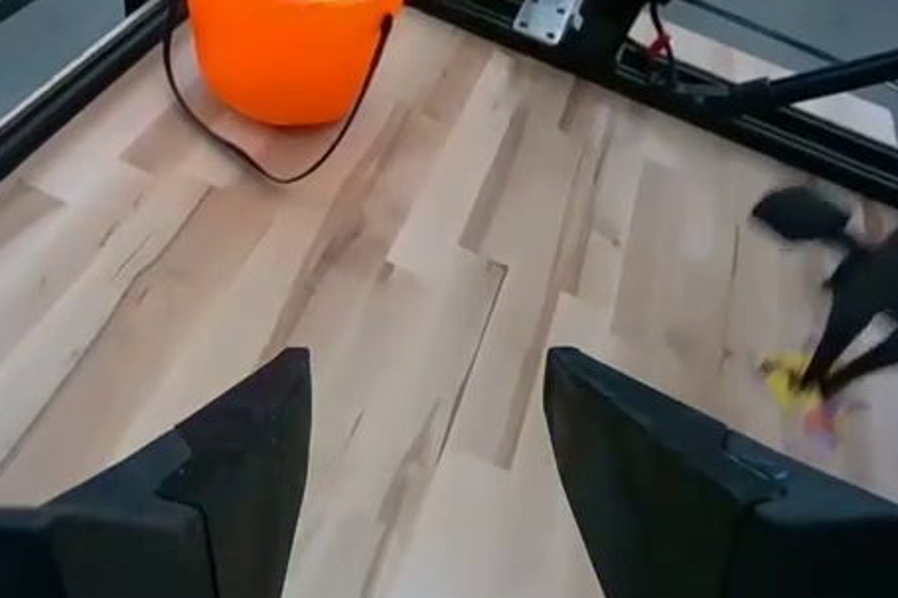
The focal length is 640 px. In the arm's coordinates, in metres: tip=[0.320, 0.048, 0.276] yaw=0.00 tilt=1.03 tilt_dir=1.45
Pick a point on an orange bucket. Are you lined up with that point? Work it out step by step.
Orange bucket: at (299, 20)
Going straight down, the gripper lands: below the picture
Gap right in the picture: about -0.032 m
Gap up in the picture: about 0.347 m
Picture right, in the arm's axes = (cos(yaw), sin(yaw)) = (cos(0.00), sin(0.00)) = (1.000, 0.000)
Picture up, in the arm's axes = (-sin(yaw), cos(yaw)) = (0.000, 1.000)
Move = gap right * picture right + gap up * picture up = -0.032 * (1.000, 0.000) + 0.347 * (0.000, 1.000) = (-0.032, 0.347) m
New position = tip + move = (0.320, 0.048) + (-0.032, 0.347) = (0.288, 0.395) m
Length of the move = sqrt((-0.032)^2 + 0.347^2) = 0.348 m
Lined up (within 0.02 m)? 0.348 >= 0.02, so no
